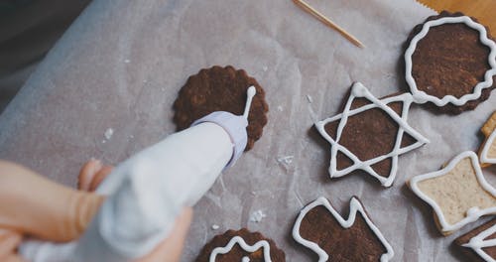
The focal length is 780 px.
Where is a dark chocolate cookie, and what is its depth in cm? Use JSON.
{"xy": [221, 99], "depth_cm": 50.7}
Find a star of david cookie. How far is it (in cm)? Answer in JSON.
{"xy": [370, 135], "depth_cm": 50.2}
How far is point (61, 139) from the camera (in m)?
0.503
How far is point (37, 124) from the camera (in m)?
0.501
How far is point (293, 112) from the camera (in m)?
0.508
